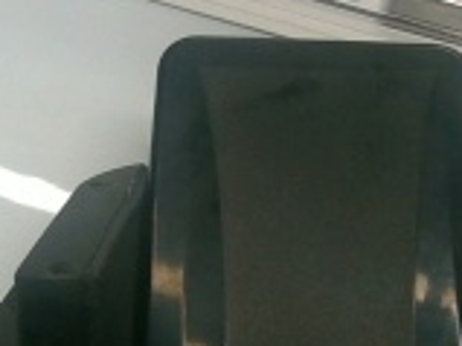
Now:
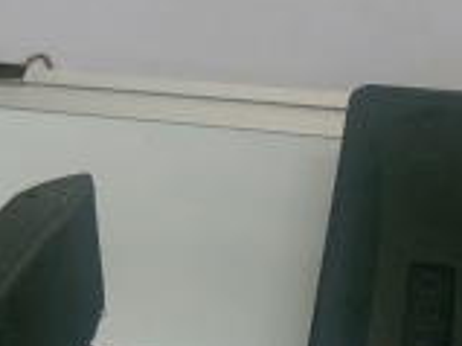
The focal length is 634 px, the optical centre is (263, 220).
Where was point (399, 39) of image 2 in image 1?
out of view
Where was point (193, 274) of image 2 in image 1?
out of view
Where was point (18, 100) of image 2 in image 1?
hidden
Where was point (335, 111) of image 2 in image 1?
out of view
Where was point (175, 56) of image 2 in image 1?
out of view
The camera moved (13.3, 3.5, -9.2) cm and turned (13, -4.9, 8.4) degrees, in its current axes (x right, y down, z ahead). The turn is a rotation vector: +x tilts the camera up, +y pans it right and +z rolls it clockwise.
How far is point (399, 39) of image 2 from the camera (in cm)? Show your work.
In image 1: out of view, so can't triangulate
Depth by eye ≈ 22.9 cm
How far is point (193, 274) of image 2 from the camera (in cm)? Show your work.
In image 1: out of view, so can't triangulate
Depth by eye ≈ 18.4 cm
